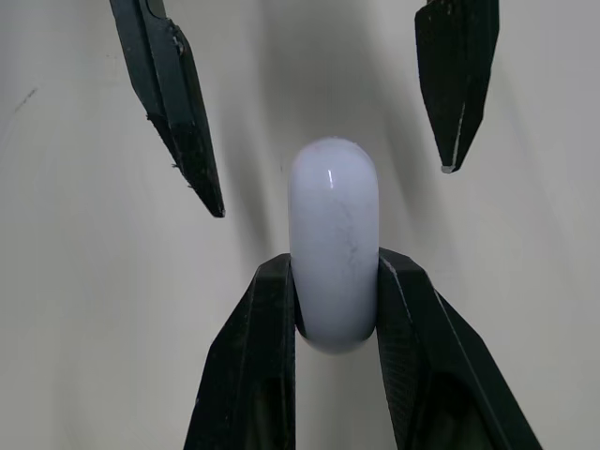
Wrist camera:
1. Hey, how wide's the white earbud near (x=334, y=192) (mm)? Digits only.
19
